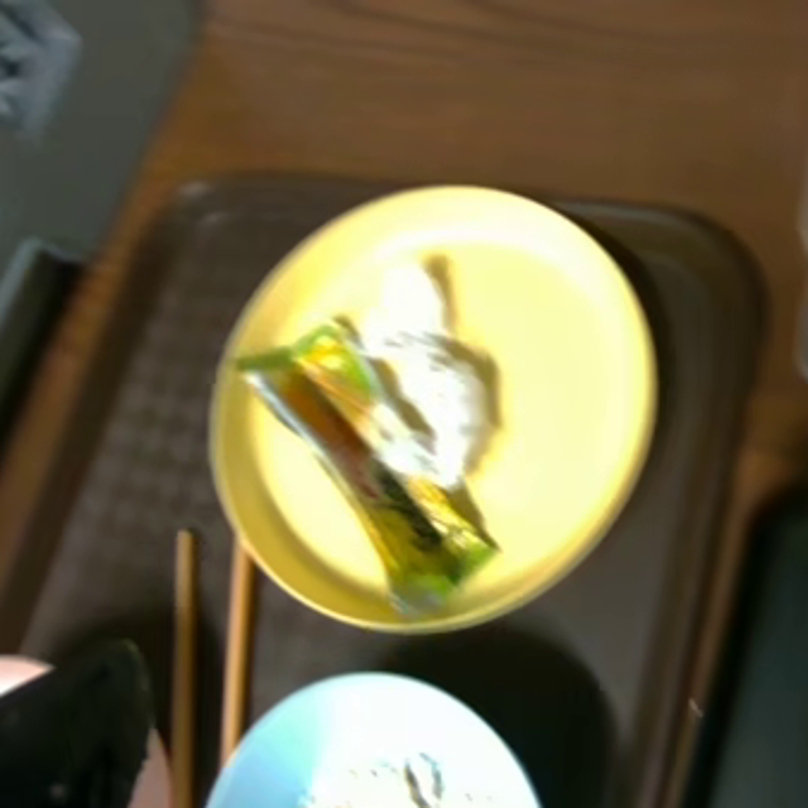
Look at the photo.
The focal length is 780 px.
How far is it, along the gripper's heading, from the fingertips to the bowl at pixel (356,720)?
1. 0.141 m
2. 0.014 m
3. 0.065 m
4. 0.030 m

1.

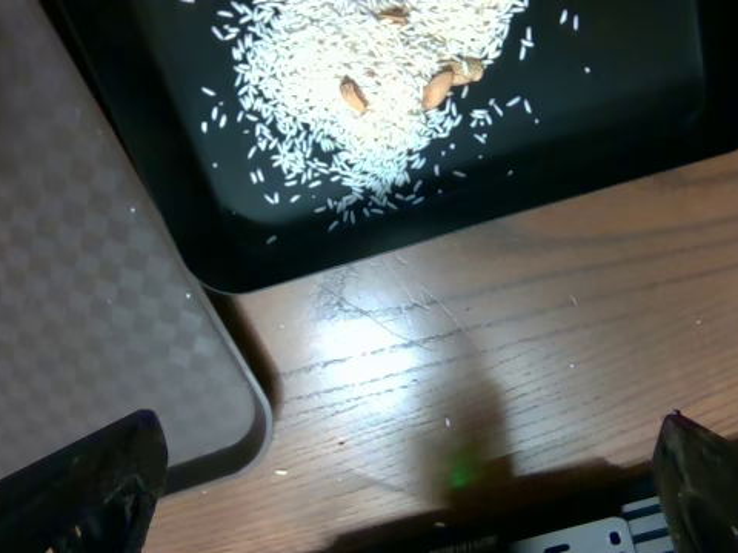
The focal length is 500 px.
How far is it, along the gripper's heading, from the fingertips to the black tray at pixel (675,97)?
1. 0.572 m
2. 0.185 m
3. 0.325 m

2.

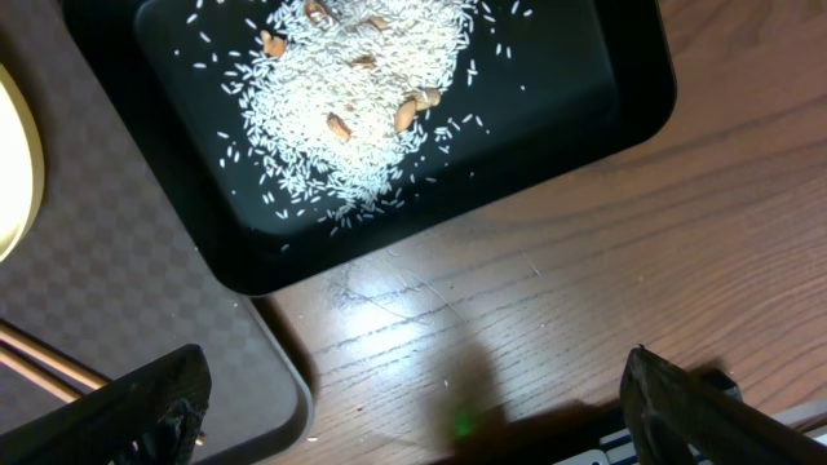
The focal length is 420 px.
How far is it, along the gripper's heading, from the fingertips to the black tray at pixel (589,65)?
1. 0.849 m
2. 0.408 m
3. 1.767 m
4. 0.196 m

4.

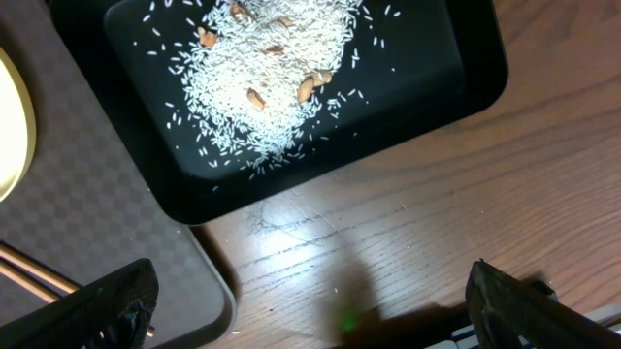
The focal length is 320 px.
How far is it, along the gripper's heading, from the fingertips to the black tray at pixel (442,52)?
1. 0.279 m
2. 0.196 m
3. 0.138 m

2.

